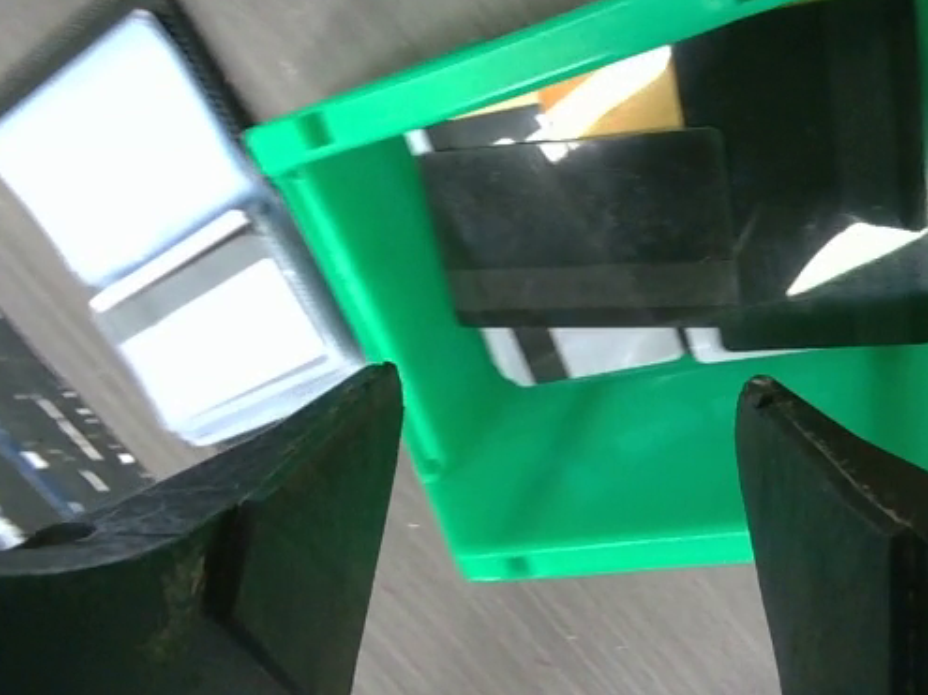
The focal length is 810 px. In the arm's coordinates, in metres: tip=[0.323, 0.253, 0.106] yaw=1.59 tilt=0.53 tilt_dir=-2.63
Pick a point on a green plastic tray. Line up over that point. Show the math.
Green plastic tray: at (576, 471)
Where the gripper would land: (641, 250)
Gap right in the picture ≈ -0.011 m
Gap up in the picture ≈ -0.054 m
Picture right, in the arm's axes = (cos(yaw), sin(yaw)) = (cos(1.59), sin(1.59)) = (-0.019, 1.000)
Picture up, in the arm's axes = (-sin(yaw), cos(yaw)) = (-1.000, -0.019)
Move = gap right × picture right + gap up × picture up = -0.011 × (-0.019, 1.000) + (-0.054) × (-1.000, -0.019) = (0.054, -0.010) m
Goal = tip + move = (0.323, 0.253) + (0.054, -0.010) = (0.377, 0.243) m
Length of the move = √(0.054² + (-0.010)²) = 0.055 m
Lined up before moving (within 0.02 m)? 0.055 ≥ 0.02, so no
